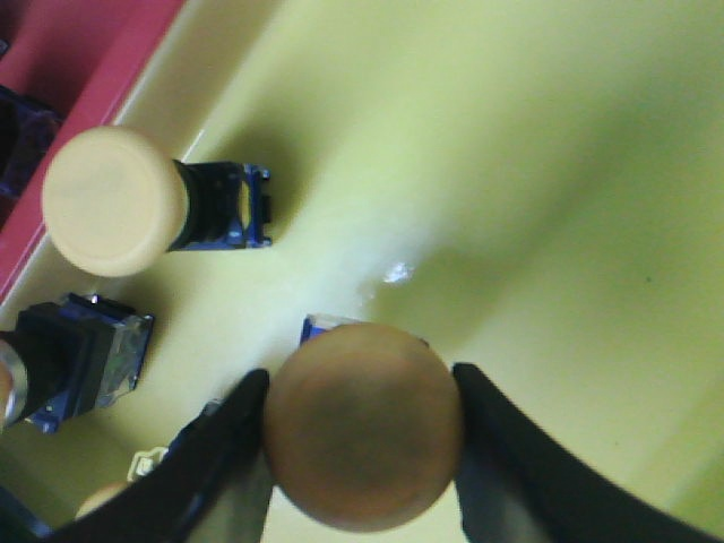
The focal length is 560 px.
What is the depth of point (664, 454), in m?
0.192
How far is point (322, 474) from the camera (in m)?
0.096
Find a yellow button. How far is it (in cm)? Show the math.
Pixel: (114, 192)
Edges: (60, 150), (163, 253)
Apparent span = sqrt((163 - 60)**2 + (253 - 150)**2) = 146 px
Real span ~ 3.8 cm
Depth = focal length * real span / apparent span = 560 * 3.8 / 146 = 14.6 cm
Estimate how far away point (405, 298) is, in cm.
20.7
